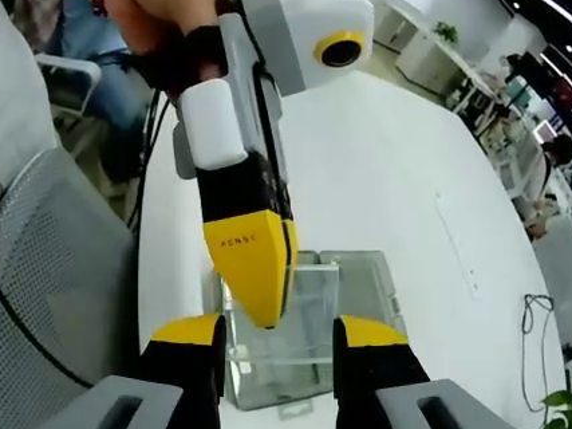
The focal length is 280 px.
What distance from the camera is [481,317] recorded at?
17.67 inches

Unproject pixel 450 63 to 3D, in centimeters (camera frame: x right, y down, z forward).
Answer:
(235.4, -206.6, 309.3)

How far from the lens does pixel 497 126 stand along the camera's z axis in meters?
3.40

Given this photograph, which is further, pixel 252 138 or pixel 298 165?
pixel 298 165

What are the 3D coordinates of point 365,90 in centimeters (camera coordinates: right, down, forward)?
(22.8, -35.0, 73.3)

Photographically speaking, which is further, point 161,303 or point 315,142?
point 315,142

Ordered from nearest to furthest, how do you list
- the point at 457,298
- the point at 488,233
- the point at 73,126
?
the point at 457,298, the point at 488,233, the point at 73,126

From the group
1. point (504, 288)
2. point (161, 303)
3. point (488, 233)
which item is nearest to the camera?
point (161, 303)

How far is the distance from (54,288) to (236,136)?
0.19 metres

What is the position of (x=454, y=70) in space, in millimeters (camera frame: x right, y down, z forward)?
(2469, -2020, 3183)

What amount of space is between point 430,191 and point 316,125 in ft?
0.99

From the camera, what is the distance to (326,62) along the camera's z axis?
135mm

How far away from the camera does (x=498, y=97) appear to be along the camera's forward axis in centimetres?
285.5

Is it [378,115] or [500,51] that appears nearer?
[378,115]

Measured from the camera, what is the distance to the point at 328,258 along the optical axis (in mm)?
338

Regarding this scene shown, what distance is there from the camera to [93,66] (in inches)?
23.80

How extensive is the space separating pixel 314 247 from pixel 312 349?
25.6cm

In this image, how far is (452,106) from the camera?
3.44 m

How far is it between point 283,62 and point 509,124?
5.00m

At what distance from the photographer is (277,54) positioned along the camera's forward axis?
0.415ft

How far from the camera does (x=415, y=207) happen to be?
0.53m

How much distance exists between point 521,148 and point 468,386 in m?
1.98

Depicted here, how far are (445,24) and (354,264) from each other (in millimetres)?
4603
